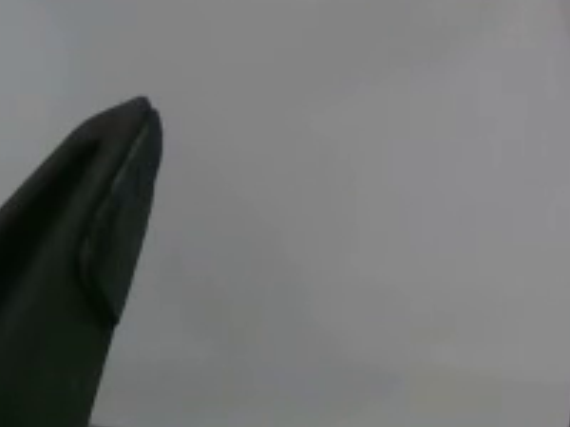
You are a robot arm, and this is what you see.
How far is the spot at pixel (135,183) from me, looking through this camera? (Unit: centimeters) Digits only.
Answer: 11.9
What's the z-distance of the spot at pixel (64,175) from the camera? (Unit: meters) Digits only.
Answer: 0.110
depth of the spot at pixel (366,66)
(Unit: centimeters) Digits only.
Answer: 40.9
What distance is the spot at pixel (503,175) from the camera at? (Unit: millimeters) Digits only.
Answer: 432
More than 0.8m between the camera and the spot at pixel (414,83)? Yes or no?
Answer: No
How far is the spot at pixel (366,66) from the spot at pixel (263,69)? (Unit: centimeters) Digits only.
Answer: 4.9
